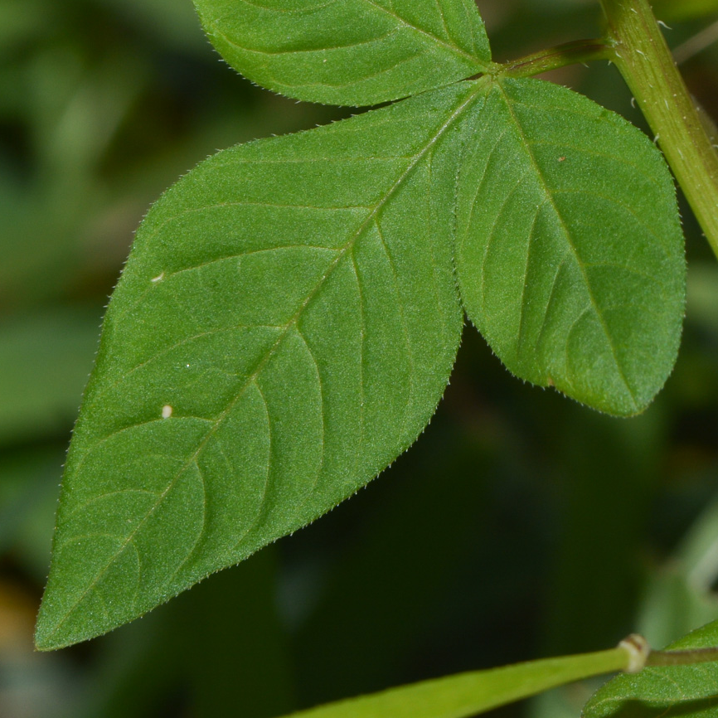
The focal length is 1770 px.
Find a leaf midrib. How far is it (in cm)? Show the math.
Location: (264, 361)
Opposite edges: (54, 632), (476, 86)
Size in the image = sqrt((476 - 54)^2 + (632 - 86)^2) = 690 px
Physical size ≈ 3.9 cm
Depth = focal length * physical size / size in the image = 1770 * 3.9 / 690 = 10.0 cm
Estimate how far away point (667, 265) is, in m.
0.095
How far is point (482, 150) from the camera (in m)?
0.100
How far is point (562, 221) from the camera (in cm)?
9.8
